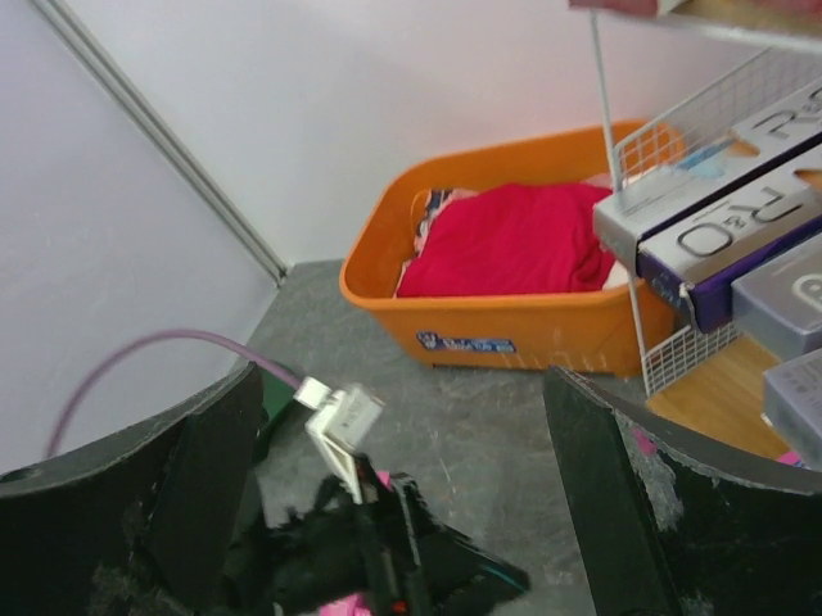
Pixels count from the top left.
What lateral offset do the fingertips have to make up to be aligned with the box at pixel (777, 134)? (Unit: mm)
It's 229 mm right.
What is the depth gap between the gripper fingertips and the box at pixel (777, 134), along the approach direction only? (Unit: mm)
Still 195 mm.
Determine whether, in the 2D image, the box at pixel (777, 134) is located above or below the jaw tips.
In the 2D image, the box at pixel (777, 134) is above the jaw tips.
